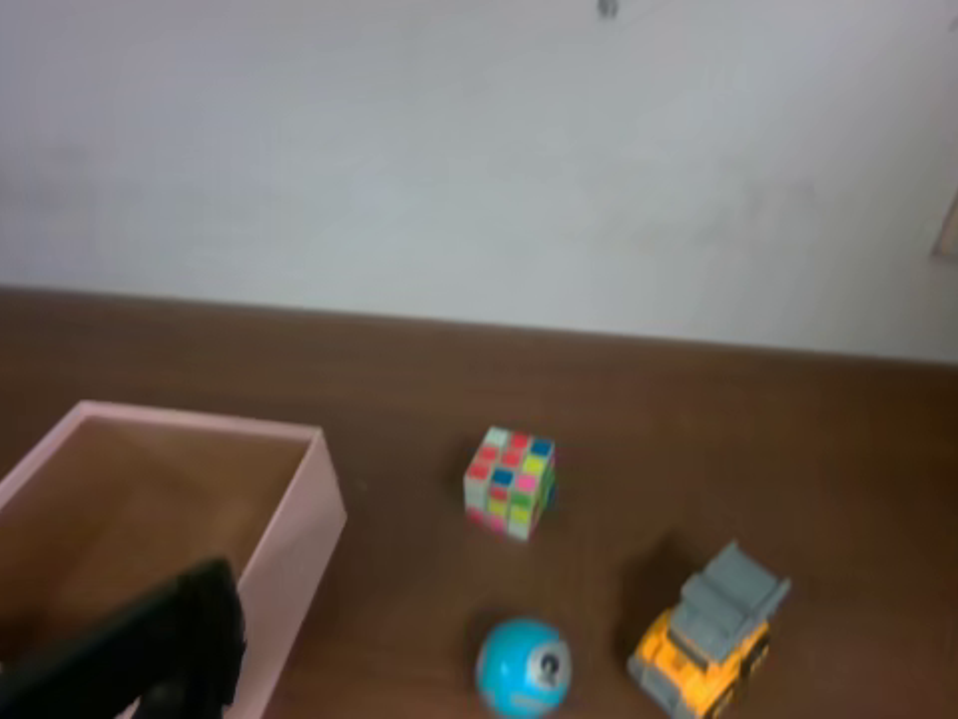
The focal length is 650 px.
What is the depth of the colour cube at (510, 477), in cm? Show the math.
Real size ≈ 8.1 cm
Edge pixels: (493, 530), (525, 433)
Apparent size = √((525 - 493)² + (530 - 433)²) = 102 px
Depth = focal length × real size / apparent size = 650 × 8.1 / 102 = 51.6 cm
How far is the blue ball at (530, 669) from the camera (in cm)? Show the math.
Real size ≈ 5.7 cm
Edge pixels: (476, 669), (569, 669)
Apparent size = 569 - 476 = 93 px
Depth = focal length × real size / apparent size = 650 × 5.7 / 93 = 39.8 cm
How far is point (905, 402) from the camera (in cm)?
66.3
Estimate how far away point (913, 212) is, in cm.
60.7
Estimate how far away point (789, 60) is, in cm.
53.3
